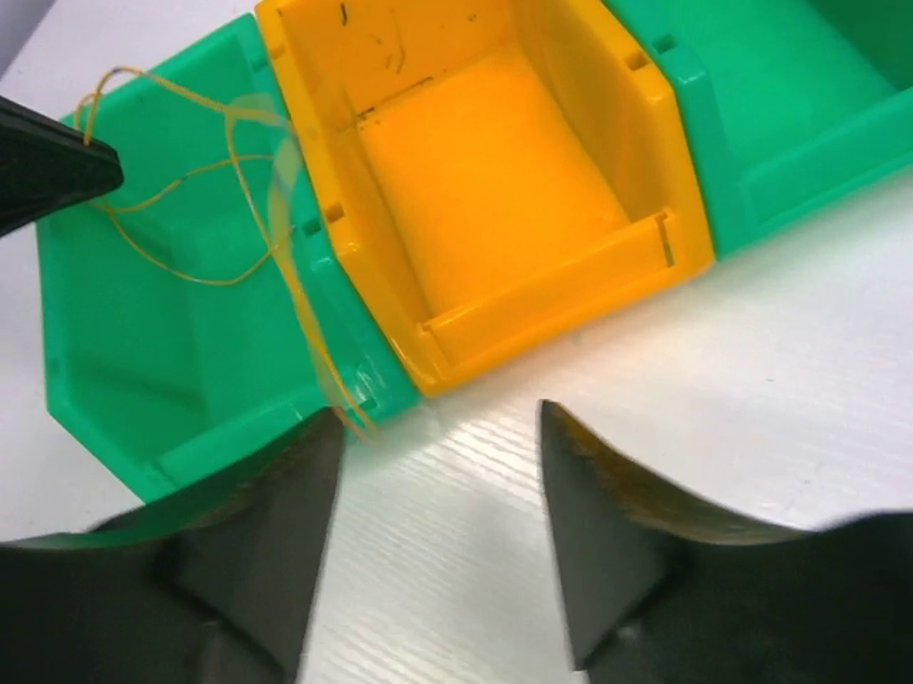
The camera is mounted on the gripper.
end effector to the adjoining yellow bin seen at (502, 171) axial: 15.7 cm
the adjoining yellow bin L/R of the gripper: Right
